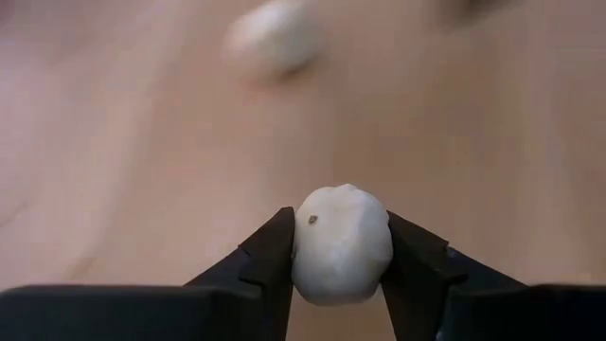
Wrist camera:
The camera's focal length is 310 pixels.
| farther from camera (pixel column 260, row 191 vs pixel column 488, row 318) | Pixel column 260, row 191. |
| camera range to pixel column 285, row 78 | 17 cm. |
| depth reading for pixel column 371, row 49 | 18 cm. |
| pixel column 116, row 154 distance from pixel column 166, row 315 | 14 cm. |
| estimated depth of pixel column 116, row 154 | 15 cm. |
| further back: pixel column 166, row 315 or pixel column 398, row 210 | Pixel column 398, row 210. |
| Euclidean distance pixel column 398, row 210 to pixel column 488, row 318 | 10 cm. |
